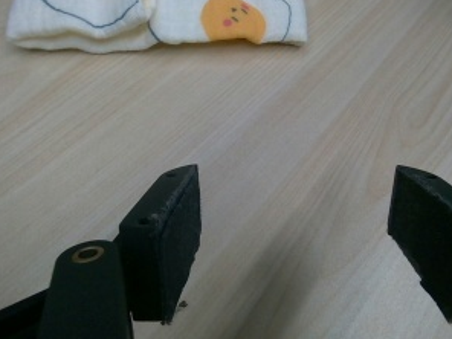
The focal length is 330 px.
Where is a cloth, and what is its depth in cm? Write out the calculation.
Location: (92, 19)
Endpoints: (9, 19), (304, 19)
Apparent span = 304 - 9 = 295 px
True span ~ 15.0 cm
Distance = focal length * true span / apparent span = 330 * 15.0 / 295 = 16.8 cm
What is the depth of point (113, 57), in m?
0.17
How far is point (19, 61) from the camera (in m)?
0.17
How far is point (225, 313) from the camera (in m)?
0.13
